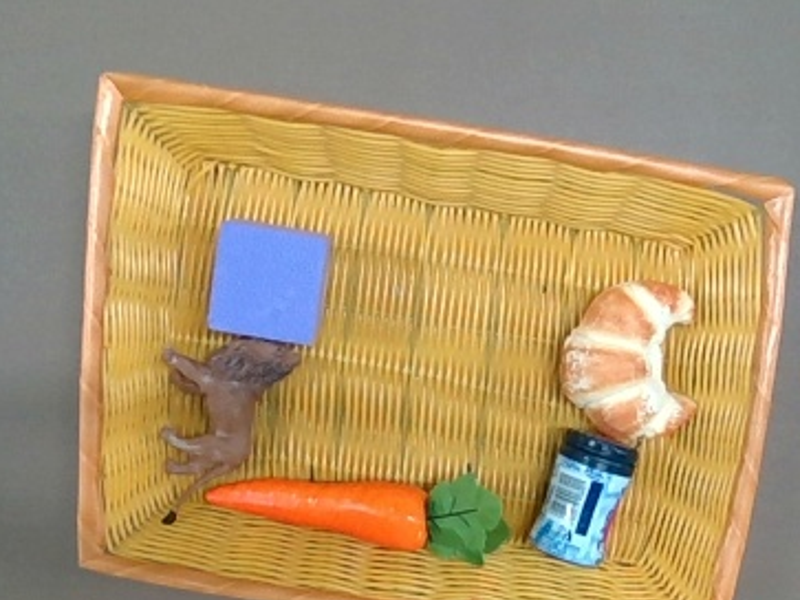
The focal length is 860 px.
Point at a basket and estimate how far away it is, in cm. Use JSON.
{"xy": [477, 237], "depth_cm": 53.6}
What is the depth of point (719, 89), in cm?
53.5
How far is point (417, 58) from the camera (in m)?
0.526
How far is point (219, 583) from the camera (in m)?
0.505
